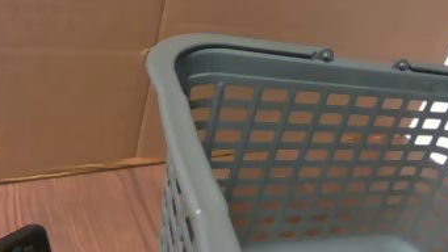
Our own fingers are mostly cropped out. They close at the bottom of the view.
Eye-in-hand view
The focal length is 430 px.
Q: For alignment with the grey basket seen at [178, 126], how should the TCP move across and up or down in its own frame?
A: Left by 4.2 centimetres, down by 4.3 centimetres.
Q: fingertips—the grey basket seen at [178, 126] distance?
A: Approx. 14.4 centimetres.
